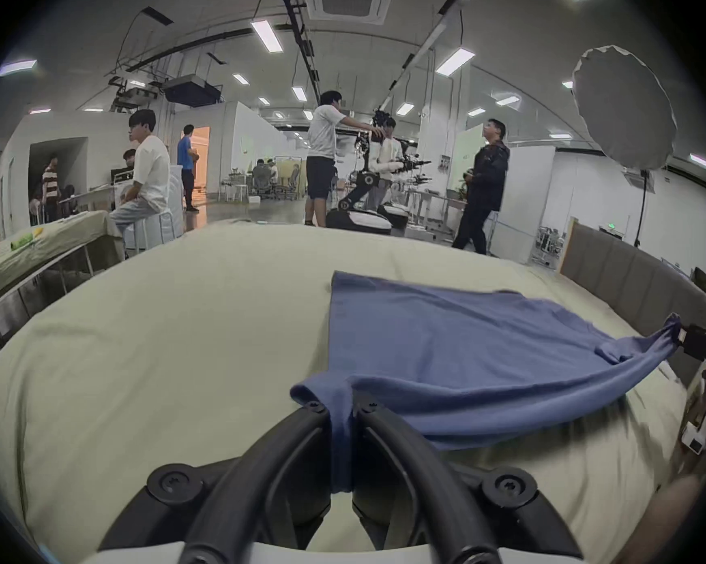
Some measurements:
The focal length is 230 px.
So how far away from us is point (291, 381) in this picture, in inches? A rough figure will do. 9in
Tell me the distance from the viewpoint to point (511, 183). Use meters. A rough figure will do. 2.73m
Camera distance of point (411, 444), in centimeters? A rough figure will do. 6cm
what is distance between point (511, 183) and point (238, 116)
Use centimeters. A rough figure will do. 707cm
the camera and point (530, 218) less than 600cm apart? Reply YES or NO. YES
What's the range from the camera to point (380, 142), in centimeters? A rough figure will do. 203cm
